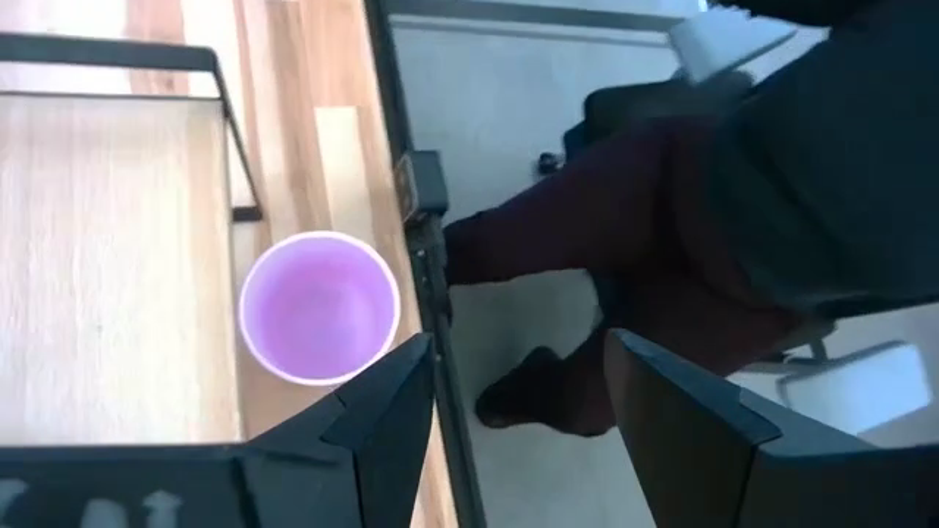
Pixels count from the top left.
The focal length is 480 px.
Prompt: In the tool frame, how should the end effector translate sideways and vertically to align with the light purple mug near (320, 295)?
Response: 12.2 cm left, 7.9 cm down

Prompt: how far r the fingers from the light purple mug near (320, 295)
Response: roughly 26.2 cm

